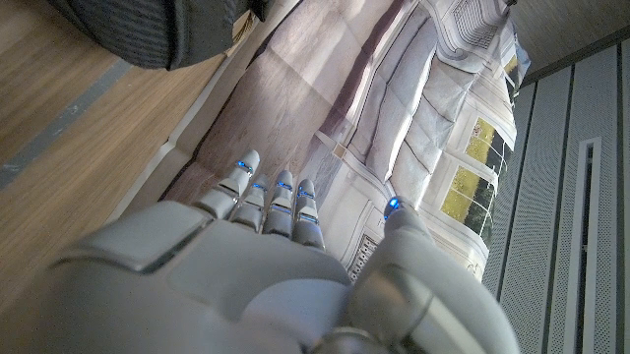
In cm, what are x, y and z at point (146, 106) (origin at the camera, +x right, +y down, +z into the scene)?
(-22.0, -9.4, 29.2)

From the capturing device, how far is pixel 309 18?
464 millimetres

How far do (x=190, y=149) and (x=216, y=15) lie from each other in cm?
26.9

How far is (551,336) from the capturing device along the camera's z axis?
902 millimetres

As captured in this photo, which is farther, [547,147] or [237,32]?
[547,147]

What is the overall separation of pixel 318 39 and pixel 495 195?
673 millimetres

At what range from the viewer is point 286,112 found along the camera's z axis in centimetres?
41.3

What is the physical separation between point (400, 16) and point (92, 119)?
759 millimetres

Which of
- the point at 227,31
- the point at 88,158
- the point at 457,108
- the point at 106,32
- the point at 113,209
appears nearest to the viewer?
the point at 106,32

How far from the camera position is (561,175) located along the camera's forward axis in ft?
4.109

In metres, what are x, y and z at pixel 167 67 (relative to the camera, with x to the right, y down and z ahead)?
(-0.128, -0.095, 0.195)

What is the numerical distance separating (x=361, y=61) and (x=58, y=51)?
52.1 cm

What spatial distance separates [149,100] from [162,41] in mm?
160

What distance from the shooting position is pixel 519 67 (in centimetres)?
87.3

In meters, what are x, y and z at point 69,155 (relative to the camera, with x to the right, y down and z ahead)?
(-0.253, -0.026, 0.229)

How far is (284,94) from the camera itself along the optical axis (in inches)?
16.35

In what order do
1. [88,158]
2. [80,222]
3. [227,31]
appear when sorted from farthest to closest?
[80,222], [88,158], [227,31]

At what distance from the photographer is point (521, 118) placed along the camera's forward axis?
167.8cm

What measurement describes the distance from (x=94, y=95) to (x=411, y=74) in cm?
72.0

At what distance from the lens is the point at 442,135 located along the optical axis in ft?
2.293

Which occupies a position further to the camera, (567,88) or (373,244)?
(567,88)

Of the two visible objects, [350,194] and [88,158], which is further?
[350,194]

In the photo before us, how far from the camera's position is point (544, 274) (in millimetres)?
1029
